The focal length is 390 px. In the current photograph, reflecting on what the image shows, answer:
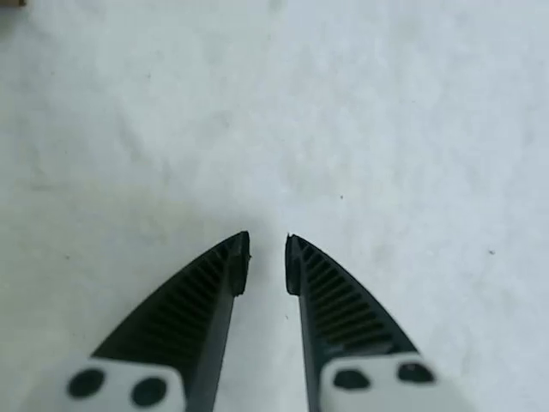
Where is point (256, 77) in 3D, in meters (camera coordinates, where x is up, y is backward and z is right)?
(0.048, -0.153, -0.005)

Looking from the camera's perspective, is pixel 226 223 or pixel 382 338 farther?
pixel 226 223

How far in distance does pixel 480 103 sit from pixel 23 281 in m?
0.192

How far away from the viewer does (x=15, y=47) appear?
14.3 centimetres

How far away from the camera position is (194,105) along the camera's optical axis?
15.0cm

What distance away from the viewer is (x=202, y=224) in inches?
5.86

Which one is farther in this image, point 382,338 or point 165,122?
point 165,122

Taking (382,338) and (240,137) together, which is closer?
(382,338)

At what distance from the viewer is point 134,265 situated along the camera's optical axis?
0.479 ft

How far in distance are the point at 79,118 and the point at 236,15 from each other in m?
0.072

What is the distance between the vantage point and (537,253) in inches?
6.37

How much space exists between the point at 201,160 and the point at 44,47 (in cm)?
7.1

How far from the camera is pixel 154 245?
5.79 inches

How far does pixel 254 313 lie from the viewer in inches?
5.90

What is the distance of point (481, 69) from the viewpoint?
164mm

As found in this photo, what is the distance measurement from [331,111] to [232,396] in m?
0.117

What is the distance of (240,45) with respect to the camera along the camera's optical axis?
15.3 cm

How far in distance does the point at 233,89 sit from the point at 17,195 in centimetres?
8.9

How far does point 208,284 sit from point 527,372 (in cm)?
14.1

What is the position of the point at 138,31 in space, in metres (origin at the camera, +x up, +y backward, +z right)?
(0.064, -0.149, -0.050)

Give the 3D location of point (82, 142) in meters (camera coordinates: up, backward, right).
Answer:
(0.021, -0.145, -0.069)
